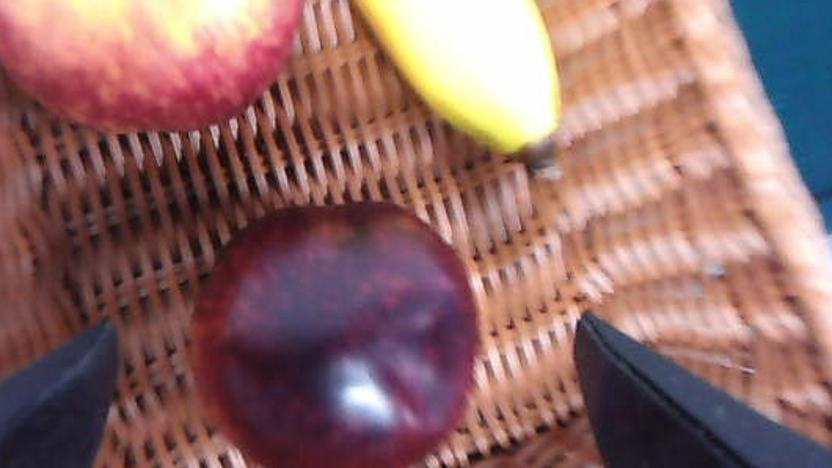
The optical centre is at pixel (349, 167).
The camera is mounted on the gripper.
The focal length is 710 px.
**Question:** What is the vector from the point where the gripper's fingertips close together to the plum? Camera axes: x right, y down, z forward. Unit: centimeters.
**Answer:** (-0.3, 0.2, 0.7)

